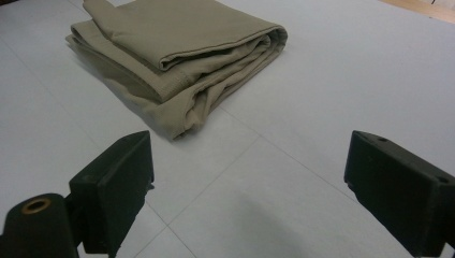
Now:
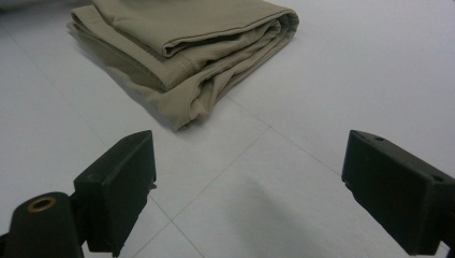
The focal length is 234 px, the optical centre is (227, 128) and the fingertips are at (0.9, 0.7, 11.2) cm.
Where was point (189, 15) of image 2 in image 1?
[184, 30]
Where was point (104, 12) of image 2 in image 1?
[103, 27]
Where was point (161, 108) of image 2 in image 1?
[157, 118]
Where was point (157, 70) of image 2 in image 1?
[154, 83]
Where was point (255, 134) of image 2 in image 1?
[247, 143]
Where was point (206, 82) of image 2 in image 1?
[200, 93]
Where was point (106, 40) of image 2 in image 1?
[105, 53]
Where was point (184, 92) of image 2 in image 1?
[179, 104]
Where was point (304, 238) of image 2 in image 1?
[292, 240]
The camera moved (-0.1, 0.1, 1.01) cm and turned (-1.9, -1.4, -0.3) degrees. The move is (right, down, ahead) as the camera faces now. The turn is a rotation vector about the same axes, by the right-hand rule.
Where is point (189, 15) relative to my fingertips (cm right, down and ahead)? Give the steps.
Same point in image 1: (184, 30)
Lens distortion: small
With the camera's turn undone = (184, 30) rotated by (1.9, 1.4, 0.3) degrees = (190, 21)
Parallax in y = 21 - 15 = 6 px, too small to triangulate
Estimated depth ≈ 22.5 cm
Right of the camera = (x - centre x) * depth / focal length = (189 - 227) * 22.5 / 234 = -3.7 cm
Down from the camera = (y - centre y) * depth / focal length = (15 - 128) * 22.5 / 234 = -10.9 cm
From the fingertips = (right, down, depth) - fingertips = (-3.7, -10.9, 22.5) - (0.9, 0.7, 11.2) = (-4.6, -11.6, 11.3) cm
Between the fingers? no
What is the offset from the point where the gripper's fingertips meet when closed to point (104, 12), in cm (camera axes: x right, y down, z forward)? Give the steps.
Same point in image 1: (103, 27)
Lens distortion: small
With the camera's turn undone = (103, 27) rotated by (1.9, 1.4, 0.3) degrees = (109, 18)
Parallax in y = 18 - 12 = 6 px, too small to triangulate
Estimated depth ≈ 19.6 cm
Right of the camera = (x - centre x) * depth / focal length = (104 - 227) * 19.6 / 234 = -10.3 cm
Down from the camera = (y - centre y) * depth / focal length = (12 - 128) * 19.6 / 234 = -9.7 cm
From the fingertips = (right, down, depth) - fingertips = (-10.3, -9.7, 19.6) - (0.9, 0.7, 11.2) = (-11.2, -10.4, 8.4) cm
Between the fingers? no
